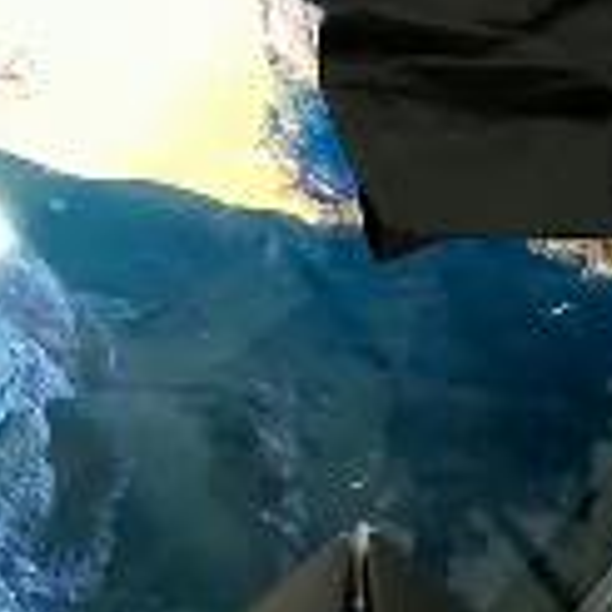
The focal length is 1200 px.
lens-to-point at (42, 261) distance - 0.599 m
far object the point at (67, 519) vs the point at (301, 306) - The point at (301, 306)
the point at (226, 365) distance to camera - 0.620 m
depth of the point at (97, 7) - 0.682 m
